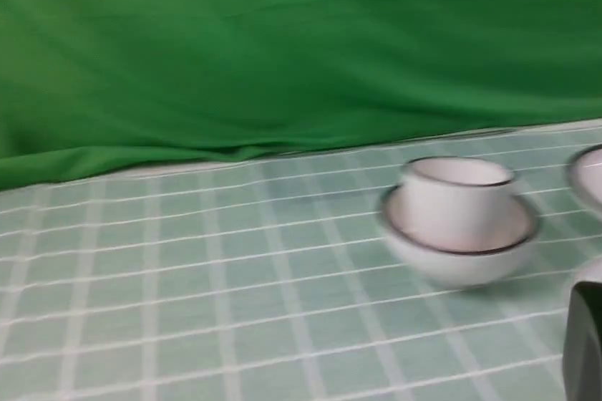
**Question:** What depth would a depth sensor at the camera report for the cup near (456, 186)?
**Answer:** 0.417 m

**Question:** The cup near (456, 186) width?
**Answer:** 0.074 m

